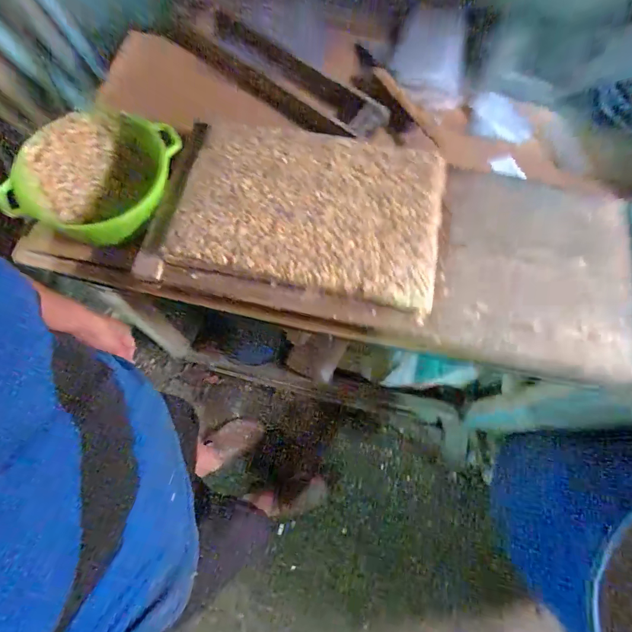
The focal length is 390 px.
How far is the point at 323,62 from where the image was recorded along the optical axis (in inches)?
31.54

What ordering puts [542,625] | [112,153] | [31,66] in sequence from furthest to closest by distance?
[542,625]
[31,66]
[112,153]

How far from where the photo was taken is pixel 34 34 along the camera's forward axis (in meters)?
1.00

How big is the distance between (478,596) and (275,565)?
61.2 centimetres

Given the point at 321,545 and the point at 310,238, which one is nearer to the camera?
the point at 310,238

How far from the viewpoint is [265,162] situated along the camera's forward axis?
0.58m

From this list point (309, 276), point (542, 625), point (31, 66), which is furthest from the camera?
point (542, 625)

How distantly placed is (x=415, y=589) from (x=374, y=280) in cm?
112.4

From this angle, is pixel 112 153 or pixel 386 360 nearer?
pixel 112 153

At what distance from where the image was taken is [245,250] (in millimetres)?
525

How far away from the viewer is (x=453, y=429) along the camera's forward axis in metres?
1.31

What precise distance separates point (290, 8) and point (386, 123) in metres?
0.31

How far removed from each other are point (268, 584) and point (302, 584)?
0.347 feet

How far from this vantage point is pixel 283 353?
130.6cm

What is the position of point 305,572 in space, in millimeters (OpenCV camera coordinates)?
(-35, 812, 1231)

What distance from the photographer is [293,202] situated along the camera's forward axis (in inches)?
22.19

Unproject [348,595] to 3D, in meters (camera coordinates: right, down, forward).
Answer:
(0.100, 0.863, 1.200)

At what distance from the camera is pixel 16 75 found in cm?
110.1

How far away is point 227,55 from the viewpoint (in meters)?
0.70

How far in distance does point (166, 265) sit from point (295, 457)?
3.044 ft

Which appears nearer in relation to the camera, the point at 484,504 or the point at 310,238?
the point at 310,238

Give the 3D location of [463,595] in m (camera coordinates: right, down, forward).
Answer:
(0.434, 0.820, 1.141)

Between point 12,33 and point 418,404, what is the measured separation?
1.59 metres
